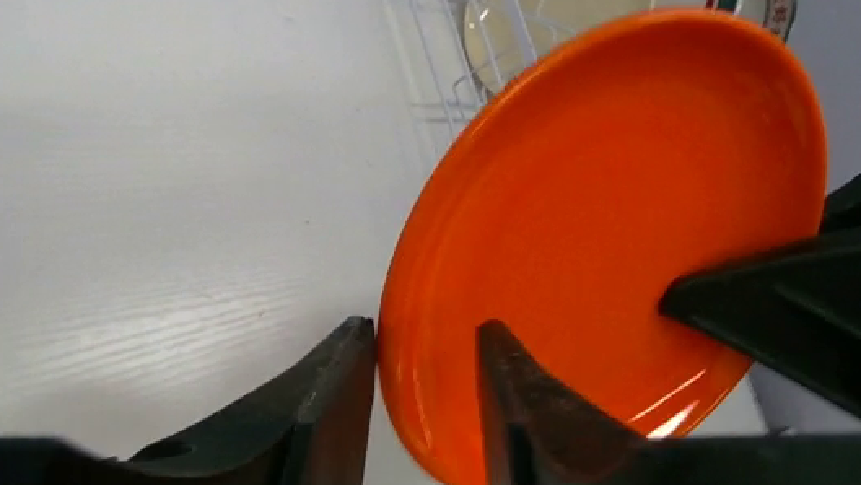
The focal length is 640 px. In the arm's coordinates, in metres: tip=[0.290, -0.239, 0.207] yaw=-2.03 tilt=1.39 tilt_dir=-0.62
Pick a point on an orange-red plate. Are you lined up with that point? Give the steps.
Orange-red plate: pixel (653, 155)
Going straight down, the gripper lands at: (406, 335)
Error right in the image ~ 0.056 m
Error up in the image ~ 0.056 m
Image right, in the arm's axes = (cos(yaw), sin(yaw)) = (cos(-2.03), sin(-2.03)) = (-0.443, -0.896)
Image up, in the arm's axes = (-sin(yaw), cos(yaw)) = (0.896, -0.443)
Move = error right * image right + error up * image up = 0.056 * (-0.443, -0.896) + 0.056 * (0.896, -0.443) = (0.025, -0.075) m
Target = tip + move = (0.290, -0.239) + (0.025, -0.075) = (0.315, -0.314) m
Distance to move = sqrt(0.025**2 + (-0.075)**2) = 0.079 m
Lined up (within 0.02 m)? 0.079 >= 0.02, so no
